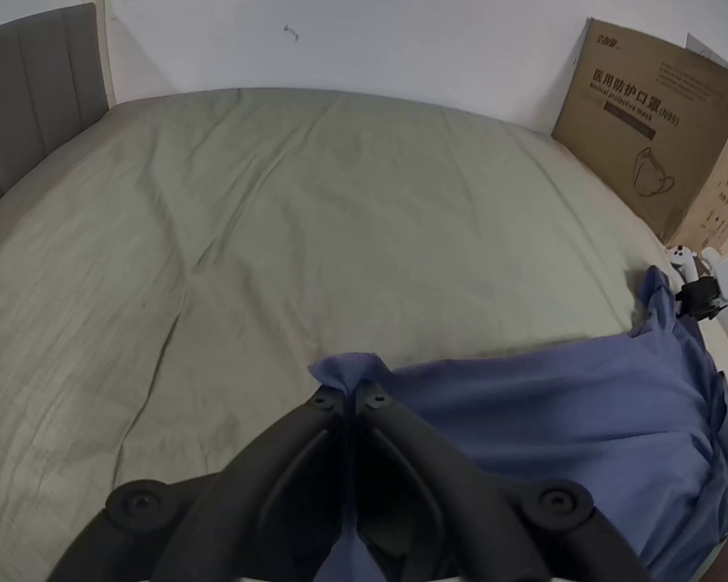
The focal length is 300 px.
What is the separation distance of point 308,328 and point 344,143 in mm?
348

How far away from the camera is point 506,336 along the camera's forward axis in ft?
0.780

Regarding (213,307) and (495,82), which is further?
(495,82)

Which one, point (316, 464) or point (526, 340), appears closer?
point (316, 464)

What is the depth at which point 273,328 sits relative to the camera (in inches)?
8.25

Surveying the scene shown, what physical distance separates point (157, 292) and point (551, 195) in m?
0.596

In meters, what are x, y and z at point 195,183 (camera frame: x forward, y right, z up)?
(0.313, -0.210, 0.131)

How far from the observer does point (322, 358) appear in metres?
0.202

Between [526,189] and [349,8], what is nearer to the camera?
[526,189]

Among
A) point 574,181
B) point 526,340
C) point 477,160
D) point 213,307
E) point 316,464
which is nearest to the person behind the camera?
point 316,464

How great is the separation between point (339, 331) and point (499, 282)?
0.562 feet

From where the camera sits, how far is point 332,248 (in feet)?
0.895

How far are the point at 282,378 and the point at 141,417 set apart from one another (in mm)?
102

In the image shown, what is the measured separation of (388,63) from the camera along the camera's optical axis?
2.175 feet

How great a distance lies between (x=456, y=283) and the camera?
269 mm

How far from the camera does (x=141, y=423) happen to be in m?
0.144

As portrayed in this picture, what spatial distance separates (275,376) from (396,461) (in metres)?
0.135

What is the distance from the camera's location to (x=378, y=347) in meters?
0.215

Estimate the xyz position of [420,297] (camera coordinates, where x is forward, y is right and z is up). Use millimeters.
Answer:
(252, 49, -6)

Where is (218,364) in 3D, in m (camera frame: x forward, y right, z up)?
(0.184, -0.099, -0.052)

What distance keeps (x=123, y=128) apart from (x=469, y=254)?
0.713 meters

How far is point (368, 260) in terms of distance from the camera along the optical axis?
271mm

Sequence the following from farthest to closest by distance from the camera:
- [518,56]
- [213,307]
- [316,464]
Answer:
[518,56], [213,307], [316,464]
